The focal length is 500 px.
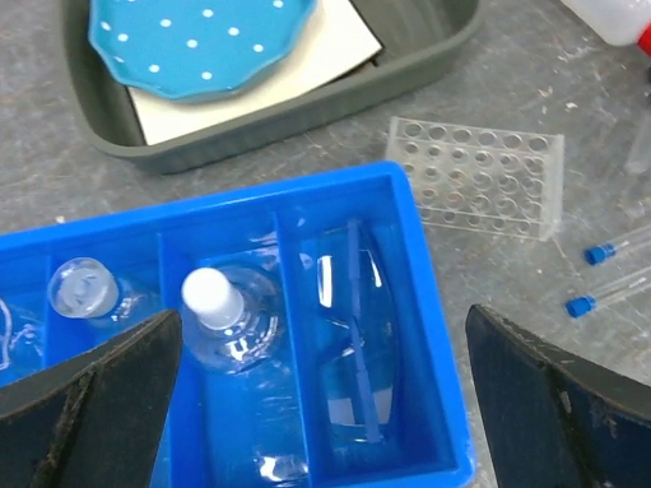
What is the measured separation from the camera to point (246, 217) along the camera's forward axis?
346 millimetres

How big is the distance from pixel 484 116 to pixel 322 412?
0.919 feet

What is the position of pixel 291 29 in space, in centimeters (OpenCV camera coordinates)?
(-2.8, -17.7, 41.9)

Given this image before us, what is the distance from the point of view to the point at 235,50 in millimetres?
421

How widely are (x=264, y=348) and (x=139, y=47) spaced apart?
28.7 cm

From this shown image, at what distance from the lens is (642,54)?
439mm

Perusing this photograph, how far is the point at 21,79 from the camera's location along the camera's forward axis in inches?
19.81

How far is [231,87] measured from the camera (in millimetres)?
399

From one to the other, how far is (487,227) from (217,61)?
0.849 ft

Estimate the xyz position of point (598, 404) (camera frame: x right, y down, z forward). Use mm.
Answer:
(43, 25, 77)

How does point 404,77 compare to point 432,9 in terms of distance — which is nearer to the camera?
point 404,77

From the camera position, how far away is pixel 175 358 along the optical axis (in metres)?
0.143

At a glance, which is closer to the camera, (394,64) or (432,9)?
(394,64)

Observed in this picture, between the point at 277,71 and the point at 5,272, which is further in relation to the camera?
the point at 277,71

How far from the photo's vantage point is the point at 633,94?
42.5 cm

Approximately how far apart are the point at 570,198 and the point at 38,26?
0.548 m

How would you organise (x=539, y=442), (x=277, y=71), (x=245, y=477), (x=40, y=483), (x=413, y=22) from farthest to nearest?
(x=413, y=22), (x=277, y=71), (x=245, y=477), (x=539, y=442), (x=40, y=483)

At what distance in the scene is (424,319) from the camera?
289mm

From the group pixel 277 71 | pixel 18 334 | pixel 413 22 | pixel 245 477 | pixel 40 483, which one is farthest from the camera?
pixel 413 22

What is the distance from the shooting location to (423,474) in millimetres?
256

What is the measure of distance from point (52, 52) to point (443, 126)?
40.2 cm

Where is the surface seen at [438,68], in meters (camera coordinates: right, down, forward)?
(0.095, -0.147, 0.419)

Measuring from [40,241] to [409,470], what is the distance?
0.913ft
